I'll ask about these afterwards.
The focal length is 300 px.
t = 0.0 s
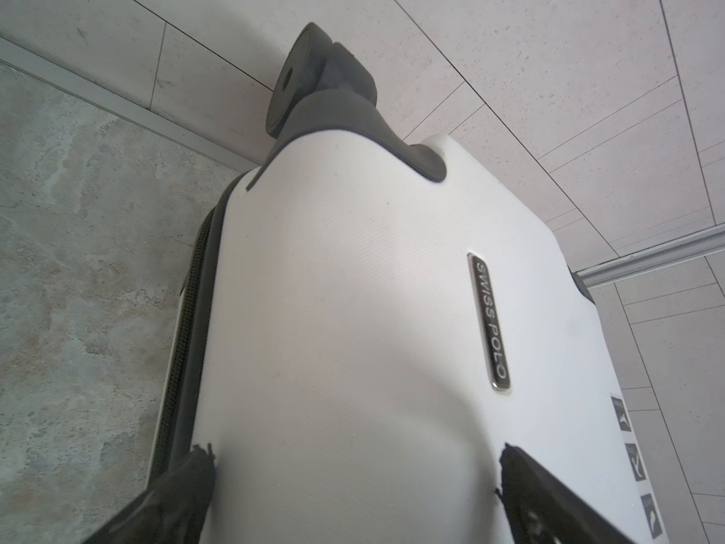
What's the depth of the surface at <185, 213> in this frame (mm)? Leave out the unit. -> 281
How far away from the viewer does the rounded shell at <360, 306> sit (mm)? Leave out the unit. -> 98
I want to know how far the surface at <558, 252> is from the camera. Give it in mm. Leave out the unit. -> 224
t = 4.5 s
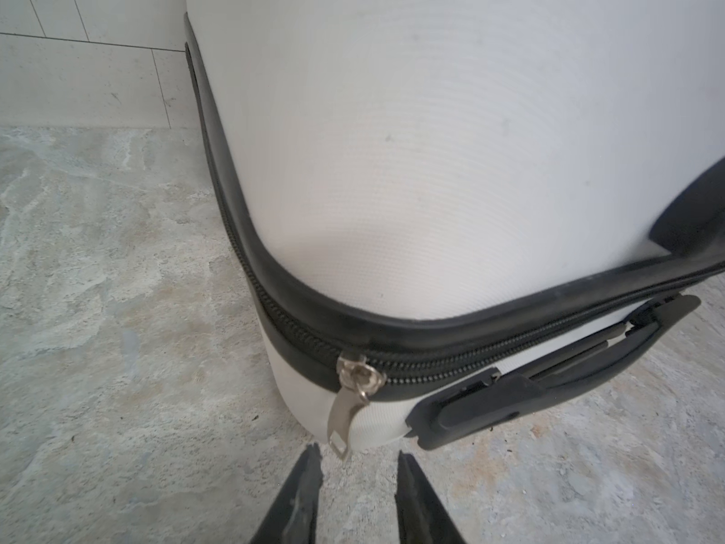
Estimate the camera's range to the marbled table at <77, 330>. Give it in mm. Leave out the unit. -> 192
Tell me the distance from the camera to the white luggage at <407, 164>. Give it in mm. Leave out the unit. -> 57
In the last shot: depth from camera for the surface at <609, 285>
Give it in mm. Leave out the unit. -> 93
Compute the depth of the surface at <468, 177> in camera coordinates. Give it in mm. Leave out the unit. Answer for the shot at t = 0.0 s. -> 181
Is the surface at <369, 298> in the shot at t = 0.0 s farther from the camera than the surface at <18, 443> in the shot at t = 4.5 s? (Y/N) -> N.
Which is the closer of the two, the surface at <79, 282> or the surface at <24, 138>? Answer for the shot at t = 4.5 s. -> surface at <79, 282>
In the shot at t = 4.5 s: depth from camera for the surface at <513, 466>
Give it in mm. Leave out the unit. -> 183
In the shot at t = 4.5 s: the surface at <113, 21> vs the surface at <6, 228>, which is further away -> surface at <113, 21>
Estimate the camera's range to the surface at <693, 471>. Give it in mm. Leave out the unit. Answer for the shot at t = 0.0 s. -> 503
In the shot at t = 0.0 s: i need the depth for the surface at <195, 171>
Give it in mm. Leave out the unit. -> 303
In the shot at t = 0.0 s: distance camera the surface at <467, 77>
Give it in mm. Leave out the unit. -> 310
